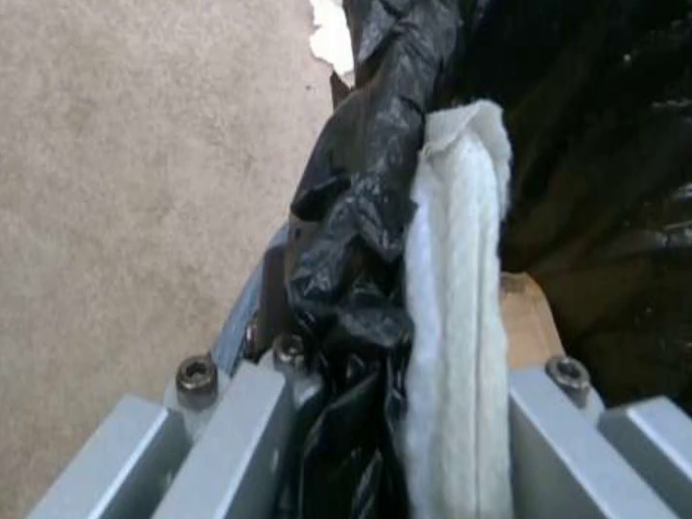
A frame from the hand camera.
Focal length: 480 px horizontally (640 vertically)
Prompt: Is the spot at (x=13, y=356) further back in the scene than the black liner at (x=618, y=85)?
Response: yes

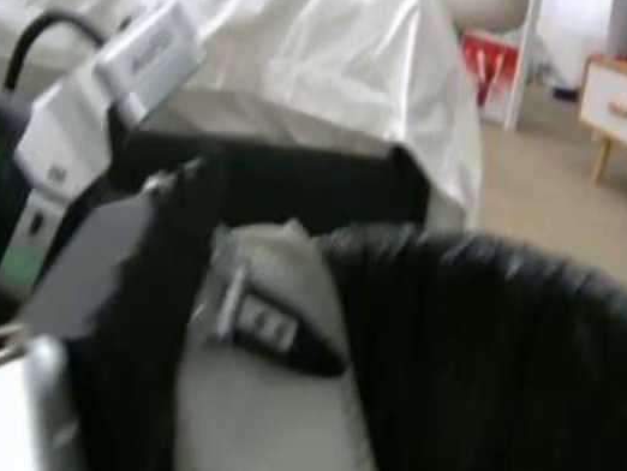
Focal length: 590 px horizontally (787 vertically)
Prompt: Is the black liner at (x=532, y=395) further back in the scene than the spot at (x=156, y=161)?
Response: no

